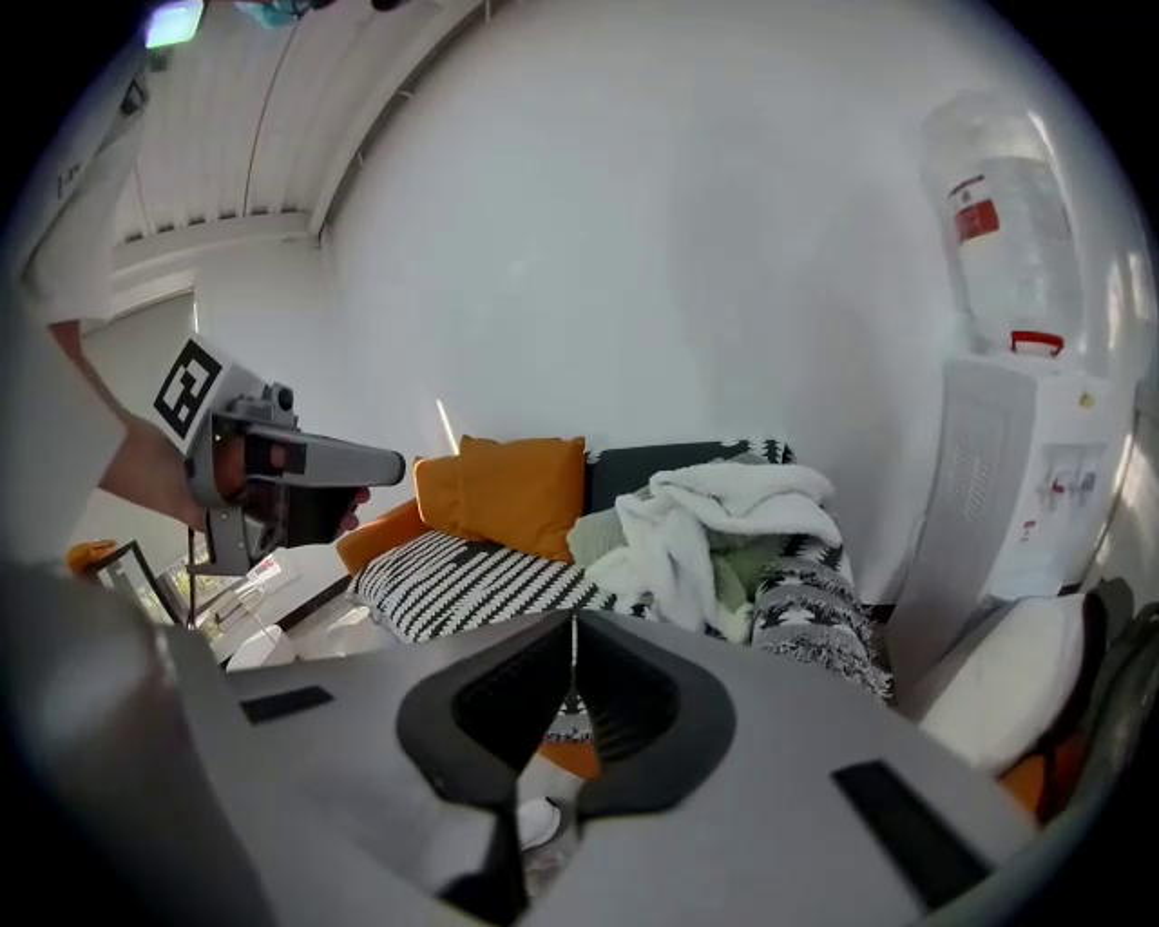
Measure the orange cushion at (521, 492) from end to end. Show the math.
Real size ≈ 35.2 cm
Edges: (521, 550), (522, 440)
Apparent size = √((522 − 521)² + (550 − 440)²) = 110 px
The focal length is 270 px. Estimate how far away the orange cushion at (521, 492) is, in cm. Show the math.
Depth = focal length × real size ÷ apparent size = 270 × 35.2 ÷ 110 = 86.4 cm
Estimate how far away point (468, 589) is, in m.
0.753
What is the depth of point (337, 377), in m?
1.598
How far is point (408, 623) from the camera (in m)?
0.659
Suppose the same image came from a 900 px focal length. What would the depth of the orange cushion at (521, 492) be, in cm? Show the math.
Depth = focal length × real size ÷ apparent size = 900 × 35.2 ÷ 110 = 288.0 cm
